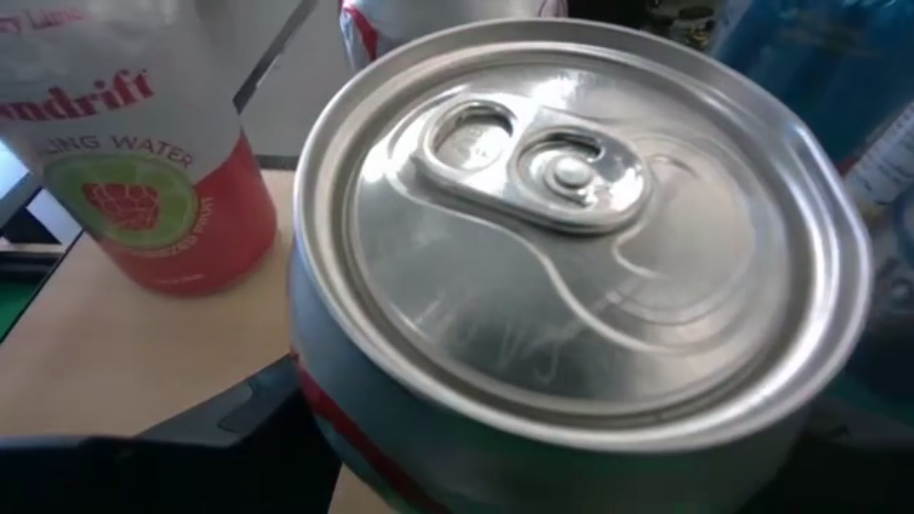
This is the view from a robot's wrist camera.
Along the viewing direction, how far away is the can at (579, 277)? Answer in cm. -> 6.0 cm
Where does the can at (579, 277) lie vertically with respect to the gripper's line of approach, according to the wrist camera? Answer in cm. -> 3.3 cm up
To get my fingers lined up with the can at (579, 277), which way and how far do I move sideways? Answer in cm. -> 0.5 cm right
